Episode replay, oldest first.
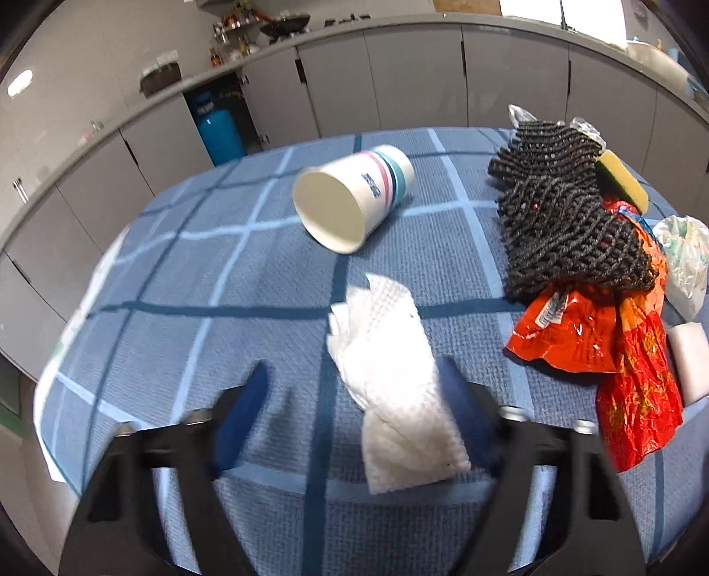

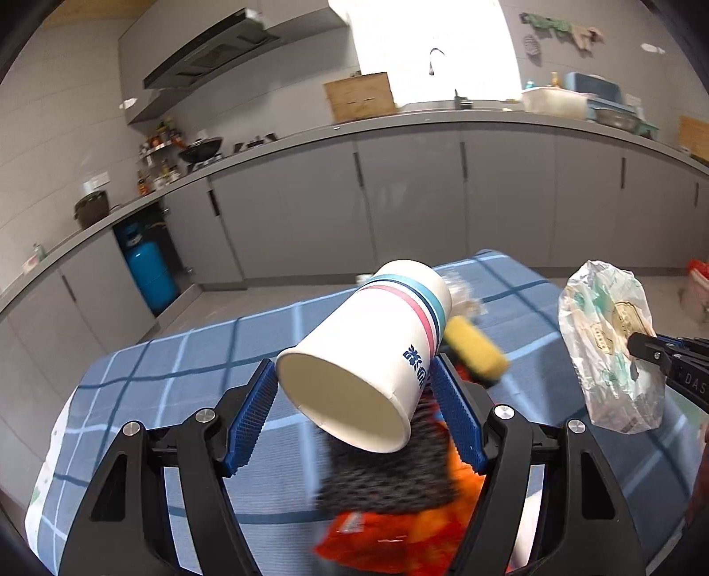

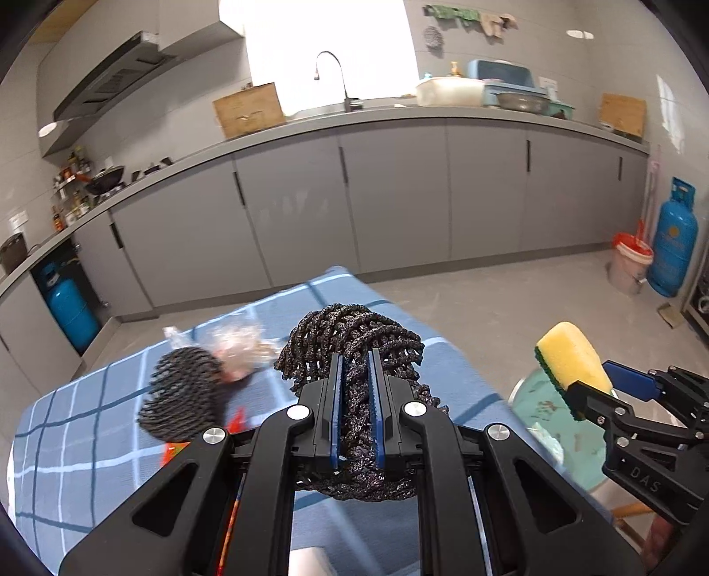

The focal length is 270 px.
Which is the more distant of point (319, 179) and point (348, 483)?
point (319, 179)
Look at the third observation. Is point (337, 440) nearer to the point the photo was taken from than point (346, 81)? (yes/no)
yes
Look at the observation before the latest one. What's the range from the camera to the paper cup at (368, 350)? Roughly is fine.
about 10cm
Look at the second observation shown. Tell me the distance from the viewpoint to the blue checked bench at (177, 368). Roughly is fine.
about 36cm
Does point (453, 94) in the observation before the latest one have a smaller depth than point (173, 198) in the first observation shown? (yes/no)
no
